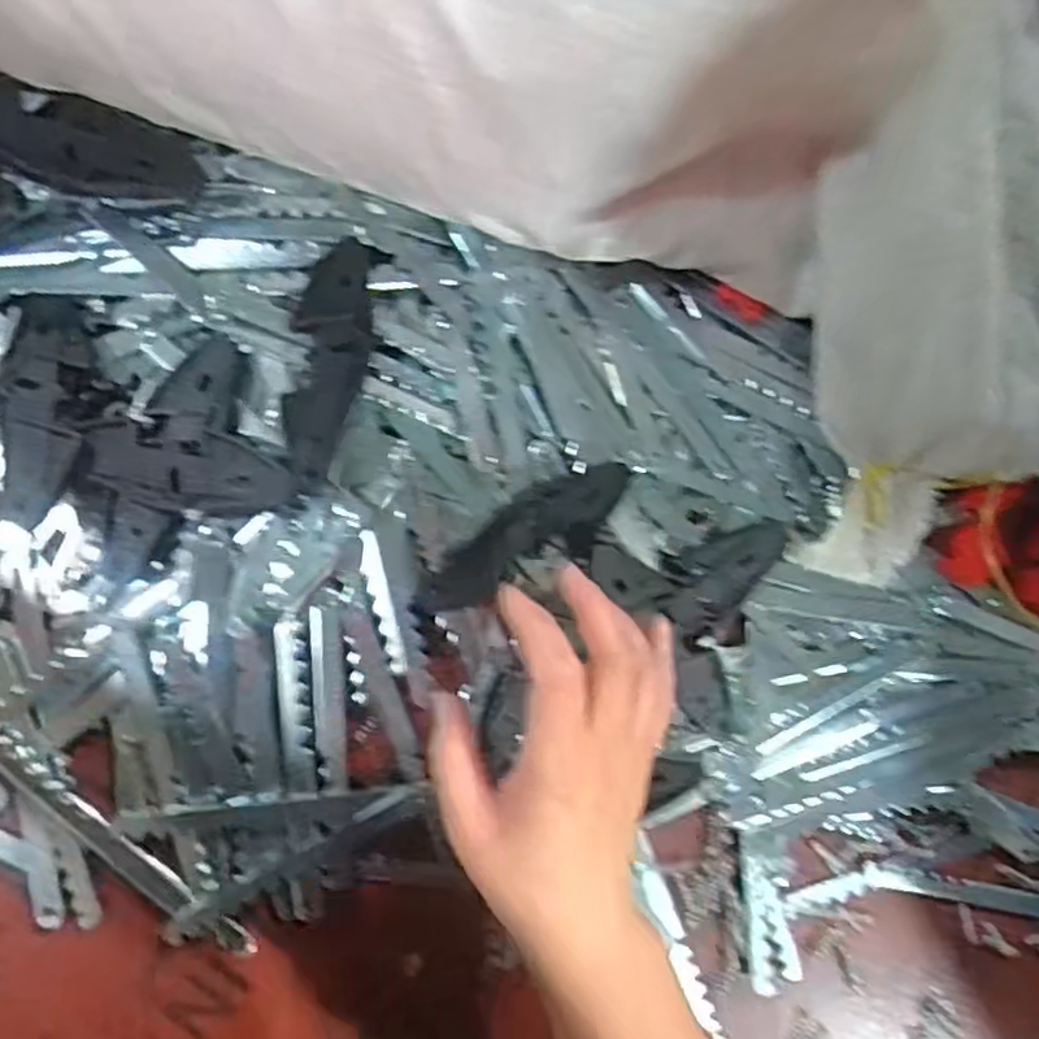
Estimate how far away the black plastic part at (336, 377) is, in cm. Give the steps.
Edges: (345, 238), (314, 484)
Physical size ≈ 12.4 cm
Apparent size = √((345 - 314)² + (484 - 238)²) = 248 px
Focal length ≈ 850 px
Distance = focal length × physical size / apparent size = 850 × 12.4 / 248 = 42.5 cm
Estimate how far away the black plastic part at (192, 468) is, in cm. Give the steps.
Edges: (87, 455), (298, 486)
Physical size ≈ 10.0 cm
Apparent size = √((298 - 87)² + (486 - 455)²) = 213 px
Distance = focal length × physical size / apparent size = 850 × 10.0 / 213 = 39.9 cm
